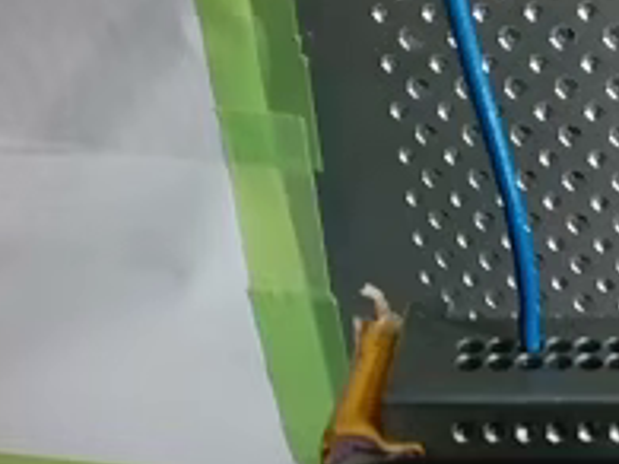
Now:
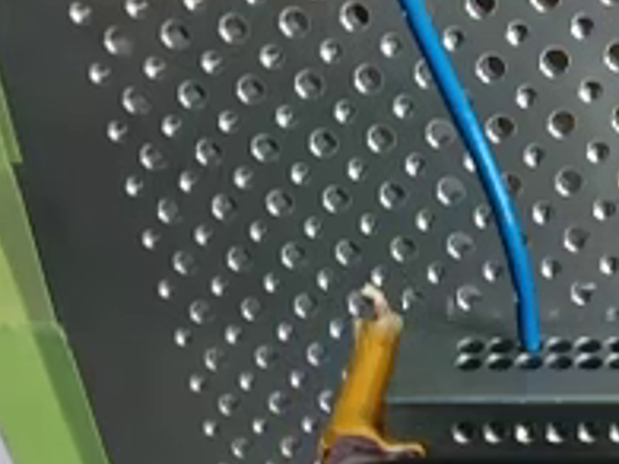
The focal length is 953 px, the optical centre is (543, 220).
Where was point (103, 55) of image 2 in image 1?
[405, 96]
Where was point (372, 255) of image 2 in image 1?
[605, 266]
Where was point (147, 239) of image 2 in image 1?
[418, 237]
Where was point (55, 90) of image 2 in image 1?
[360, 119]
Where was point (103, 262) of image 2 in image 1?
[378, 251]
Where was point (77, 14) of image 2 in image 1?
[387, 62]
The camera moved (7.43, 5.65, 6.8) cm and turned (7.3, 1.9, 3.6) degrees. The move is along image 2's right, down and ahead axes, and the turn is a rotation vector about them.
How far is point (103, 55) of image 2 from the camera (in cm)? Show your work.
Match in image 1: (405, 96)
Lens distortion: small
Without the rotation = (405, 96) rotated by (-7.3, -1.9, -3.6) degrees = (370, 228)
Shift in x = 370 - 103 = 267 px
Pixels from centre = 370 - 543 = -173 px
Depth = (focal length × move right - pixels from centre × move ahead) / shift = (953 × 7.43 - (-173) × 6.8) / 267 = (7080.79 - (-1176.4)) / 267 = 8257.19 / 267 = 30.9 cm
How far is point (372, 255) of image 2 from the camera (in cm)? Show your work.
Match in image 1: (605, 266)
Lens distortion: small
Without the rotation = (605, 266) rotated by (-7.3, -1.9, -3.6) degrees = (581, 386)
Shift in x = 581 - 372 = 209 px
Pixels from centre = 581 - 543 = 38 px
Depth = (focal length × move right - pixels from centre × move ahead) / shift = (953 × 7.43 - 38 × 6.8) / 209 = (7080.79 - 258.4) / 209 = 6822.39 / 209 = 32.6 cm
